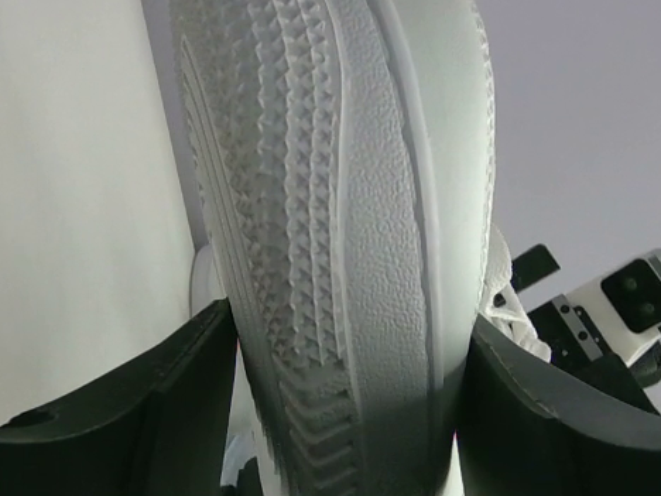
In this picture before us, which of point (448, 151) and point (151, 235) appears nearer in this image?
point (448, 151)

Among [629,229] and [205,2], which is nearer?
[205,2]

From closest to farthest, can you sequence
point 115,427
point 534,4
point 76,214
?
1. point 115,427
2. point 76,214
3. point 534,4

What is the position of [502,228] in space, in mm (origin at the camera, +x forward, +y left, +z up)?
(798, -249, 29)

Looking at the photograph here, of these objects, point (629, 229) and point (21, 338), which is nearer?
point (21, 338)

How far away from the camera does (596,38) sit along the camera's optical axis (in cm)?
74.6

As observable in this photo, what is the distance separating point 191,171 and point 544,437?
793 mm

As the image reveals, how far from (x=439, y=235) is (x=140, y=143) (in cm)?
63.6

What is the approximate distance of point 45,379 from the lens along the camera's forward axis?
41.9 cm

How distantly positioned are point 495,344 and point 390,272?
3.5 centimetres

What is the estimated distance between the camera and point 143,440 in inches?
3.09

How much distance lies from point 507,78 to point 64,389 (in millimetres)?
665

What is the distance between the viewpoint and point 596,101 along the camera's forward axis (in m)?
0.757

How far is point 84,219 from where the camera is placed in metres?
0.512

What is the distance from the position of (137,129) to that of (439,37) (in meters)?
0.635

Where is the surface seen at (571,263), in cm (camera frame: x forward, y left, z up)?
(79.3, -34.9, -2.2)

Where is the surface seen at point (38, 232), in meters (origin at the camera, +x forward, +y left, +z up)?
(0.441, 0.233, 0.013)

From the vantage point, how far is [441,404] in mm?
102

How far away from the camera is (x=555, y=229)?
789 mm

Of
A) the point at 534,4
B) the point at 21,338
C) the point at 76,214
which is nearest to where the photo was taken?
the point at 21,338

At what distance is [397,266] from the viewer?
0.287 ft

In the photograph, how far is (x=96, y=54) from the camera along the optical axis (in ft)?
1.938
